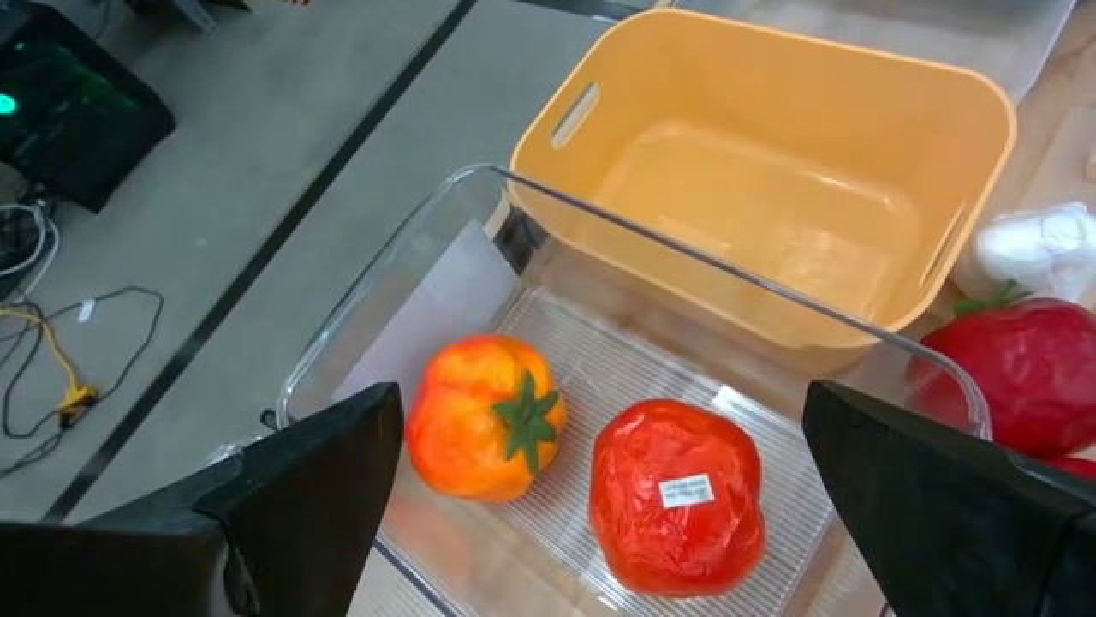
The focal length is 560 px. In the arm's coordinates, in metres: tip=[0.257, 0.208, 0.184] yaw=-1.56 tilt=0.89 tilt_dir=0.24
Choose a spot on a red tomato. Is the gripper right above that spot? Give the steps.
Red tomato: at (677, 494)
Going straight down, the gripper lands at: (668, 512)
Error right in the picture ≈ 0.004 m
Error up in the picture ≈ 0.007 m
Picture right, in the arm's axes = (cos(yaw), sin(yaw)) = (cos(-1.56), sin(-1.56)) = (0.011, -1.000)
Picture up, in the arm's axes = (-sin(yaw), cos(yaw)) = (1.000, 0.011)
Move = error right × picture right + error up × picture up = 0.004 × (0.011, -1.000) + 0.007 × (1.000, 0.011) = (0.007, -0.004) m
New position = tip + move = (0.257, 0.208) + (0.007, -0.004) = (0.264, 0.204) m
Distance to move = √(0.007² + (-0.004)²) = 0.008 m
Lined up (within 0.02 m)? 0.008 < 0.02, so yes
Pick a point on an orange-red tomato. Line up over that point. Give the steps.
Orange-red tomato: at (485, 417)
Going straight down, the gripper lands at: (668, 512)
Error right in the picture ≈ -0.076 m
Error up in the picture ≈ 0.044 m
Picture right, in the arm's axes = (cos(yaw), sin(yaw)) = (cos(-1.56), sin(-1.56)) = (0.011, -1.000)
Picture up, in the arm's axes = (-sin(yaw), cos(yaw)) = (1.000, 0.011)
Move = error right × picture right + error up × picture up = -0.076 × (0.011, -1.000) + 0.044 × (1.000, 0.011) = (0.043, 0.076) m
New position = tip + move = (0.257, 0.208) + (0.043, 0.076) = (0.300, 0.284) m
Distance to move = √(0.043² + 0.076²) = 0.087 m
Lined up before moving (within 0.02 m)? 0.087 ≥ 0.02, so no
